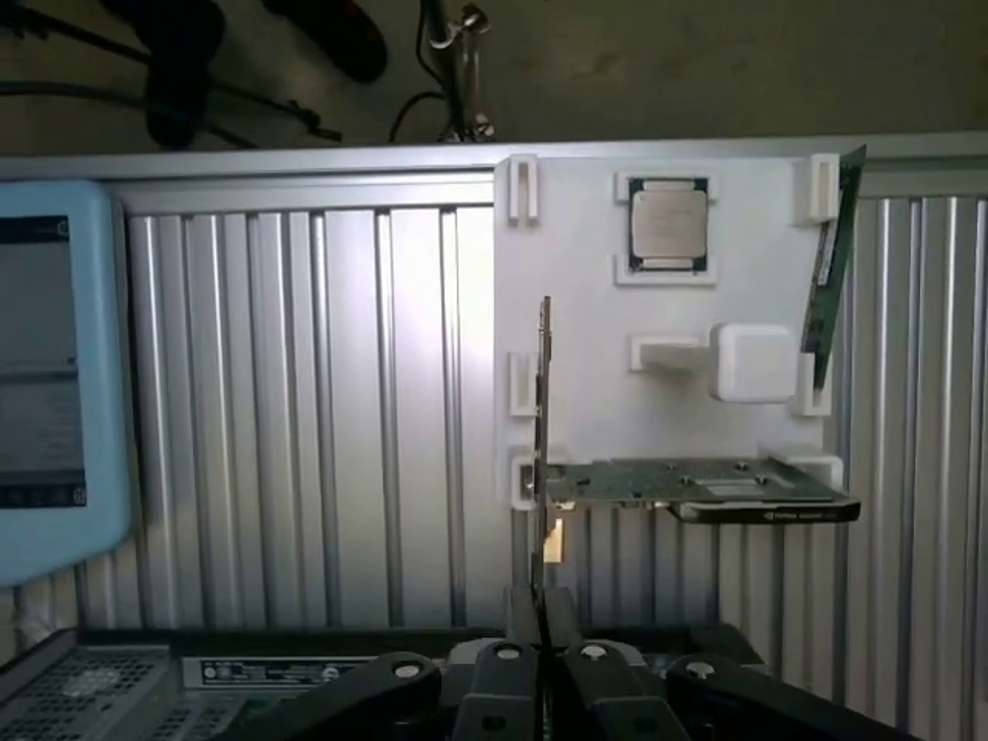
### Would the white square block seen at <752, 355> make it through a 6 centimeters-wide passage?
yes

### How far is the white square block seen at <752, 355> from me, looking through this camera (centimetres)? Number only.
21.5

